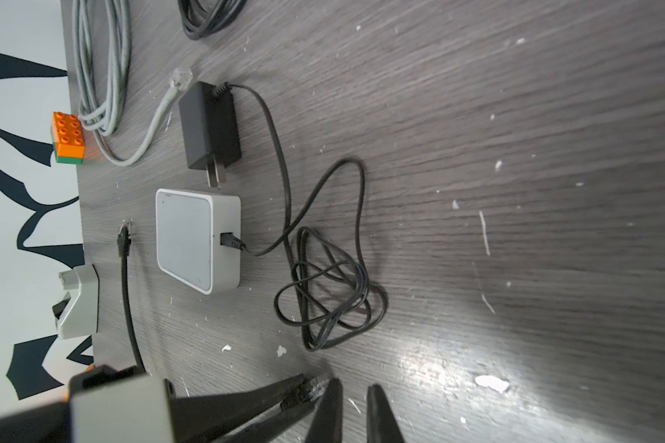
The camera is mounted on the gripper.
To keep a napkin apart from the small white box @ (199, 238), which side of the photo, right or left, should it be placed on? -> right
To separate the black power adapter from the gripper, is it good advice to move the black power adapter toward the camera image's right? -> no
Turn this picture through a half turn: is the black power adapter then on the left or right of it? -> right
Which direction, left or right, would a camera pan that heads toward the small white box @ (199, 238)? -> left
